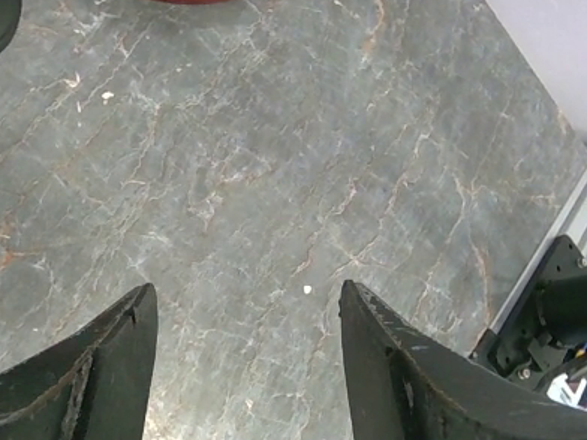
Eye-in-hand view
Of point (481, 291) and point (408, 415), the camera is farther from point (481, 291).
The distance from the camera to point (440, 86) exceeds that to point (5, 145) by 0.267 m.
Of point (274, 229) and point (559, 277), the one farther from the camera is point (559, 277).
